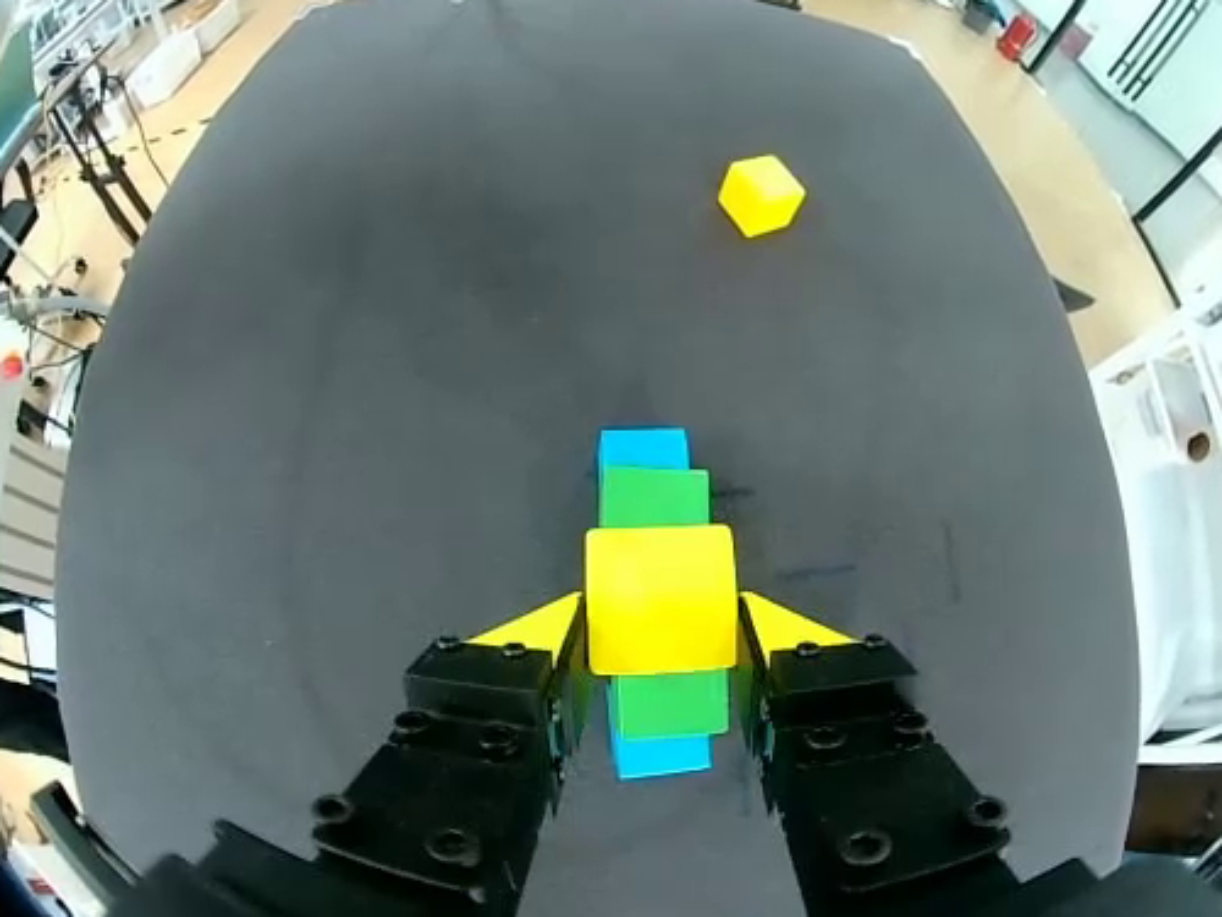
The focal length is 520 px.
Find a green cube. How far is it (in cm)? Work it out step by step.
Position in the image: (641, 497)
Edges: (600, 497), (707, 497)
Span in pixels = 707 - 600 = 107 px
Actual span ≈ 3.0 cm
Distance from the camera = focal length × actual span / span in pixels = 520 × 3.0 / 107 = 14.6 cm
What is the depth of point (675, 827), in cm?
15.3
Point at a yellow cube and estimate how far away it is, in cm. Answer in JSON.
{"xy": [758, 196], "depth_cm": 24.4}
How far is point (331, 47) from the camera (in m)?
0.282
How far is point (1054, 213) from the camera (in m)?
1.853
